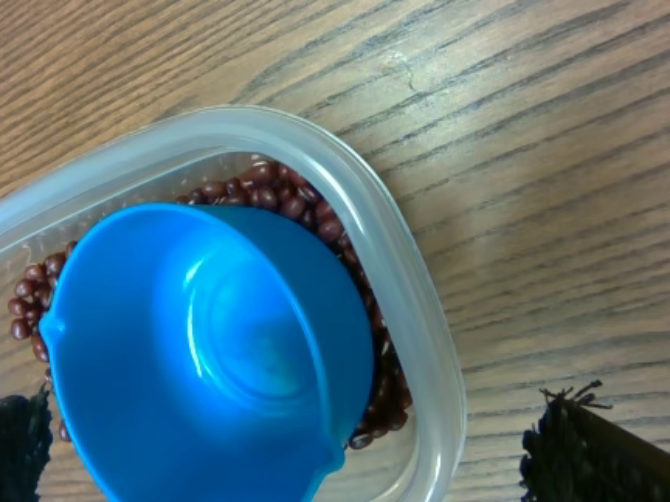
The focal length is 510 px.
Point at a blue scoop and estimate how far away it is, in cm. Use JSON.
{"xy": [205, 326], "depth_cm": 17.0}
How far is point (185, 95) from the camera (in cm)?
19.1
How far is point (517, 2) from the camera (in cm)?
15.1
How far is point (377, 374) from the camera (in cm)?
13.8
